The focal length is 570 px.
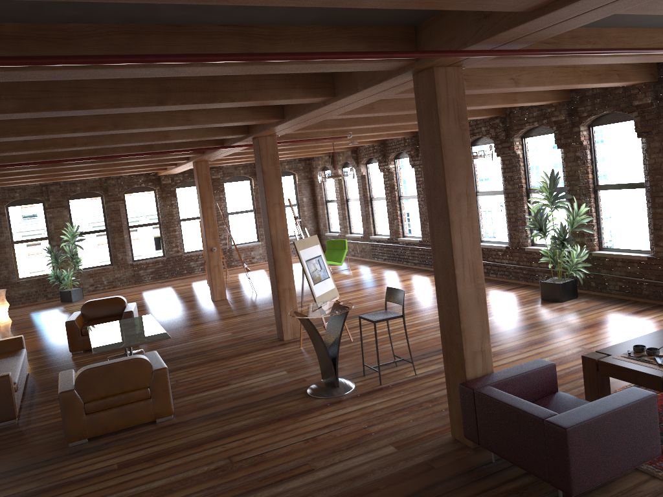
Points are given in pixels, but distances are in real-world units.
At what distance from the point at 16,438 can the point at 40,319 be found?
7667 millimetres

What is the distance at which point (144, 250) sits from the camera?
1679 cm

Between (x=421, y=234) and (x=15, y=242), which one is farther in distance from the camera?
(x=15, y=242)

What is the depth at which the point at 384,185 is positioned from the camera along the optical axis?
1470 cm

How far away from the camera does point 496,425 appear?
4.16 metres

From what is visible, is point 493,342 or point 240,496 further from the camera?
point 493,342

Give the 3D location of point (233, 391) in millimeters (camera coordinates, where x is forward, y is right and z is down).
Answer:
(6693, -1145, 1983)

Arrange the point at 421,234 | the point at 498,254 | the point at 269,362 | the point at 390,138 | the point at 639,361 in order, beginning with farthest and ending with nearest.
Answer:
the point at 421,234
the point at 390,138
the point at 498,254
the point at 269,362
the point at 639,361

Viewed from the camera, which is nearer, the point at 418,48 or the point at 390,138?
the point at 418,48

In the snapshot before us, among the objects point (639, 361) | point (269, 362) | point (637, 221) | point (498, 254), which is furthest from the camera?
point (498, 254)

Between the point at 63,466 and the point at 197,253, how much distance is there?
12.2m

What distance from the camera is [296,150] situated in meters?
13.4

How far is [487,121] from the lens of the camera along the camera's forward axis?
10890 millimetres

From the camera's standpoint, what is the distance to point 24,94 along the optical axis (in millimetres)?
4560

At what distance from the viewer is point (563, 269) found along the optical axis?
9185 millimetres

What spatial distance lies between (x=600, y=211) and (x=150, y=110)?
7167 millimetres

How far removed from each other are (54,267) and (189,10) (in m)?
14.3

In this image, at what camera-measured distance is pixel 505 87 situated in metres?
6.64

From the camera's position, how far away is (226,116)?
6.74 metres

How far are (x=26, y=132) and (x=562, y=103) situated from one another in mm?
7523

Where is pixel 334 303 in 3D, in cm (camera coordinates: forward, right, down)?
(650, 3, 93)

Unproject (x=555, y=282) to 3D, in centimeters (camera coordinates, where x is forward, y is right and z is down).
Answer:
(912, 357, 96)

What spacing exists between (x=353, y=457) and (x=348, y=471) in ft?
0.71
